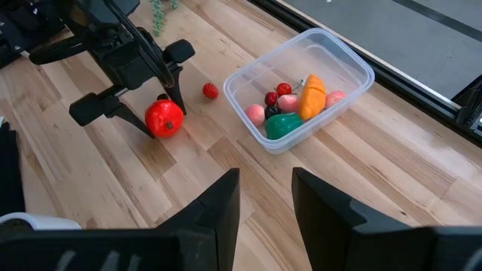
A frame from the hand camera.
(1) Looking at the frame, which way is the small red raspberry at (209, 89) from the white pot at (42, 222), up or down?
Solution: up
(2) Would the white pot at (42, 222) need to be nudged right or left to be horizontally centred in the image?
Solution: right
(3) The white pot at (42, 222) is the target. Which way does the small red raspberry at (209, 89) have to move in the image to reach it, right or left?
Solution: left
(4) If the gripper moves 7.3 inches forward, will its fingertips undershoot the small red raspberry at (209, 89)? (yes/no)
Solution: yes
